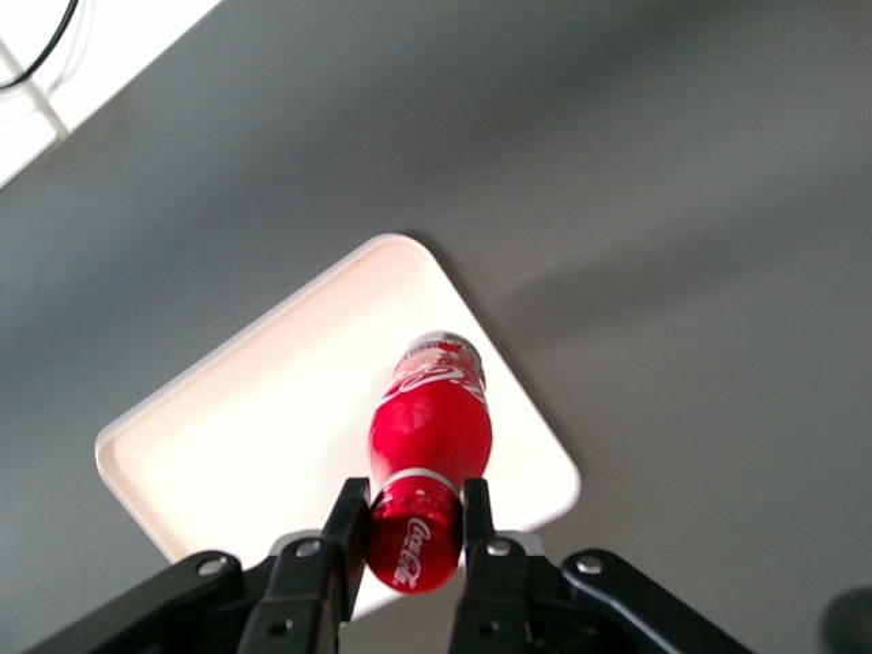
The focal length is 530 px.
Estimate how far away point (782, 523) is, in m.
0.41
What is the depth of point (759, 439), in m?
0.40
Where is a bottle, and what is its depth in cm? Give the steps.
Location: (431, 436)
Opposite edges: (371, 461), (486, 464)
Span in pixels = √((486 − 371)² + (464 − 461)²) = 115 px
Real span ≈ 4.0 cm
Distance from the camera = focal length × real span ÷ span in pixels = 530 × 4.0 ÷ 115 = 18.4 cm
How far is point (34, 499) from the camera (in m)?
0.48
